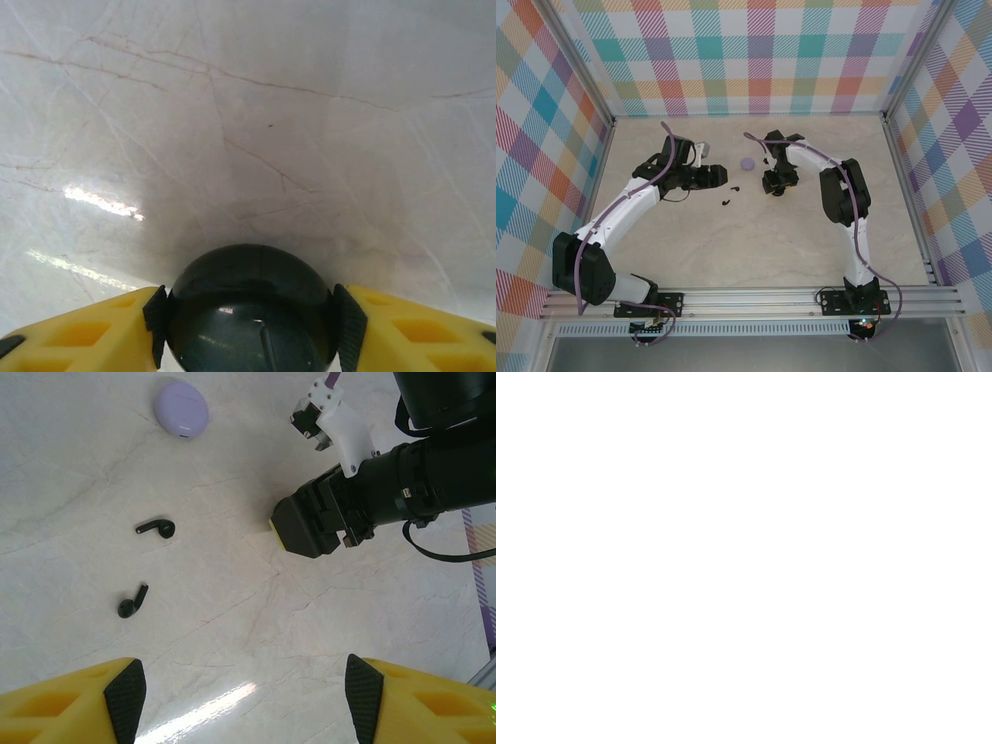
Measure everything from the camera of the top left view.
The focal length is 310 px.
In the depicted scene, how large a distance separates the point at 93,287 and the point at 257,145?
76mm

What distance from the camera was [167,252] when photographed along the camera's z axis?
95mm

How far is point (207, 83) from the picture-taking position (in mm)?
73

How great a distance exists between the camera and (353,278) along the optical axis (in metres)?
0.09

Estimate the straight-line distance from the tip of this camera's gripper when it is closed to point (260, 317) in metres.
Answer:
0.02

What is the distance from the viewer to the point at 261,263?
0.08 m

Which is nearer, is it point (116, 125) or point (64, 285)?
point (116, 125)

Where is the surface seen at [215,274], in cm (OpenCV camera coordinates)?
(-0.8, 2.3, 8.0)

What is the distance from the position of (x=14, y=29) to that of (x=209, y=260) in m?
0.07

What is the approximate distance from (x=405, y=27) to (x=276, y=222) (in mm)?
56

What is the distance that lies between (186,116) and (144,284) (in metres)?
0.06

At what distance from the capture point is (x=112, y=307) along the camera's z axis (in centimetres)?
7.5

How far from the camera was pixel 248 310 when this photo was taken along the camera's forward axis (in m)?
0.08

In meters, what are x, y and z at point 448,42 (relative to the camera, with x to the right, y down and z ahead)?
(0.044, -0.031, 0.065)

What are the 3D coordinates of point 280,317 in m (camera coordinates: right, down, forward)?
(0.009, 0.032, 0.075)

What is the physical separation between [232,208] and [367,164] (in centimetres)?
3.8

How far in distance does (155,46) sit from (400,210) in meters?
0.07

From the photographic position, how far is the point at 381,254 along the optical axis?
88 mm

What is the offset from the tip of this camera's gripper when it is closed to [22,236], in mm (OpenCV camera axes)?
(-73, -19, 5)

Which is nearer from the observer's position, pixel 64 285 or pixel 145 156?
pixel 145 156

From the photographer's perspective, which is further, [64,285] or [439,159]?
[64,285]

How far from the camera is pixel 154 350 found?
0.256 ft

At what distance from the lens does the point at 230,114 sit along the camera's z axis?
7.6 centimetres

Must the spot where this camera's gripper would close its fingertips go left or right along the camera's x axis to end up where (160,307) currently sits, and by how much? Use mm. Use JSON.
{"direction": "left", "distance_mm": 24}
